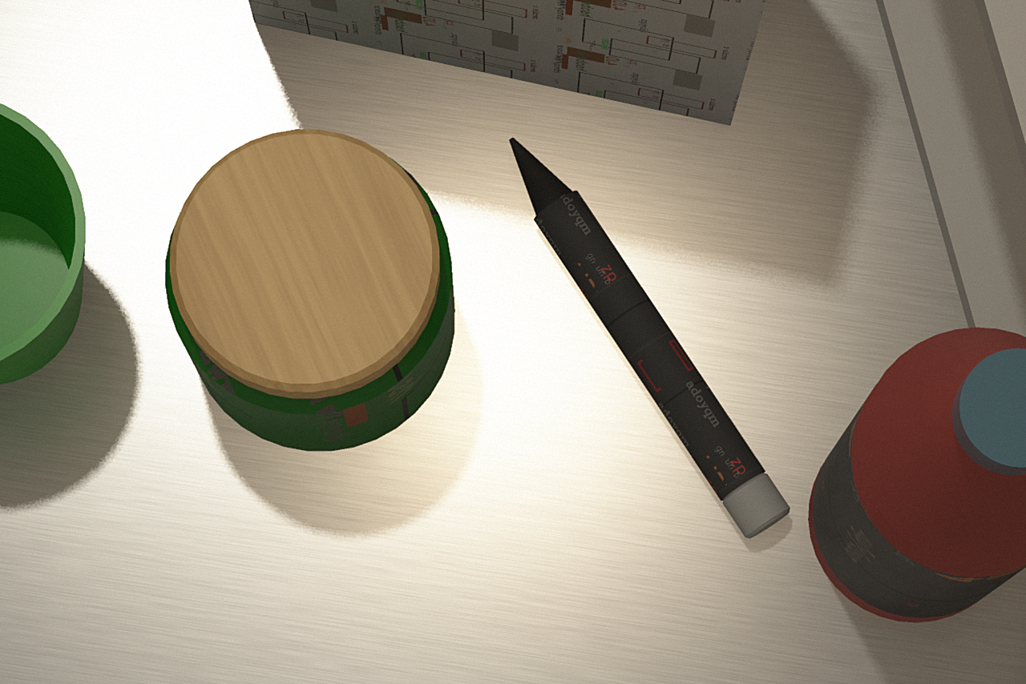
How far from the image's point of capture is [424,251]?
0.893 meters

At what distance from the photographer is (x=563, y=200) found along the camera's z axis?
3.206 ft

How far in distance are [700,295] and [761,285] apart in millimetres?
19

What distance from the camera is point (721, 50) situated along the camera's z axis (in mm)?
921

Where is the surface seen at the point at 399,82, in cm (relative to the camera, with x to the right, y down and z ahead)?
(-3.6, -8.3, 100.1)

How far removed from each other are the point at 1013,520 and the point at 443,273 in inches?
7.53

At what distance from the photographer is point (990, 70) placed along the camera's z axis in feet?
3.252

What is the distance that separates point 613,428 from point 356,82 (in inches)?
5.46

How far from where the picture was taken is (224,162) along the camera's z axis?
0.898m

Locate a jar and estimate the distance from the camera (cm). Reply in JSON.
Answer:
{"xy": [313, 289], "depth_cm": 89.1}

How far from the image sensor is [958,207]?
983mm

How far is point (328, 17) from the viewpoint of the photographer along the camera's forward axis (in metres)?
0.979

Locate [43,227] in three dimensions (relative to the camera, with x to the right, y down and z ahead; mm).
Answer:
(-148, -36, 984)

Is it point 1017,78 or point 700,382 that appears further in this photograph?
point 700,382

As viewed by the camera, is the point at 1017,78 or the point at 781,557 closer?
the point at 1017,78

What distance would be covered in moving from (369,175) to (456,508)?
0.129 meters

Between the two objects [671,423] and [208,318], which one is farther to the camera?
[671,423]

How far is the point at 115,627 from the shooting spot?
968mm
